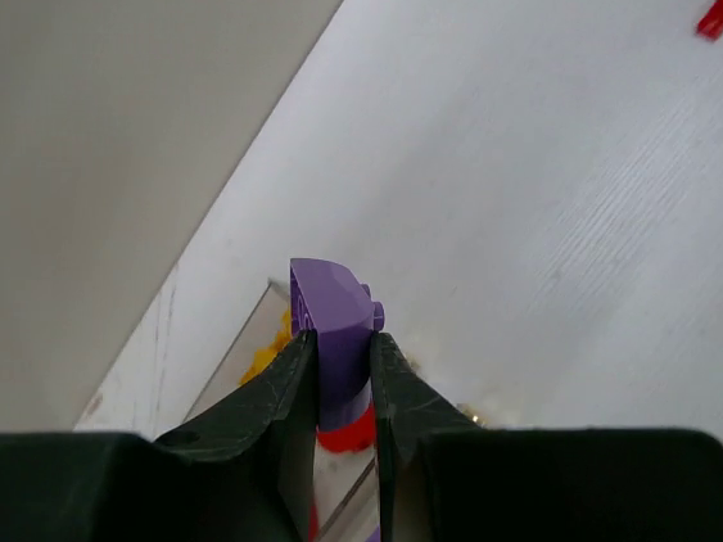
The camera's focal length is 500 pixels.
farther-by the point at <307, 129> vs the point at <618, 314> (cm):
14.6
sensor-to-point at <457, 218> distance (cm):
42.8
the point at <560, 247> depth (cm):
39.0
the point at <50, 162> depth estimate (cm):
39.0
